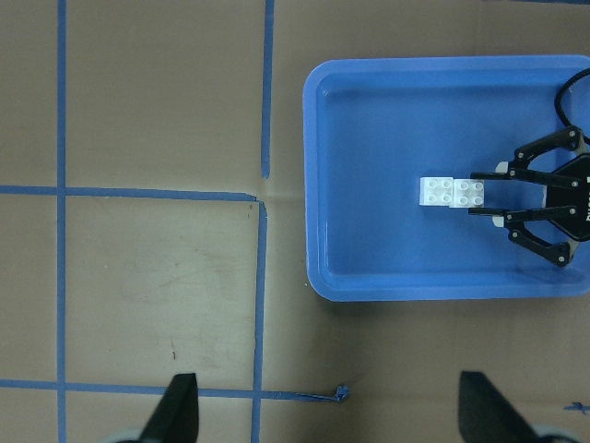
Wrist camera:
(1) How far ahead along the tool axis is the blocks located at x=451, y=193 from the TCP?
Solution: Around 32.7 centimeters.
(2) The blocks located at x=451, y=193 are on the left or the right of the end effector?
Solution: Right.
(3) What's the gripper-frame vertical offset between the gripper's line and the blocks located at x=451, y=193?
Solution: 5.7 centimeters up.
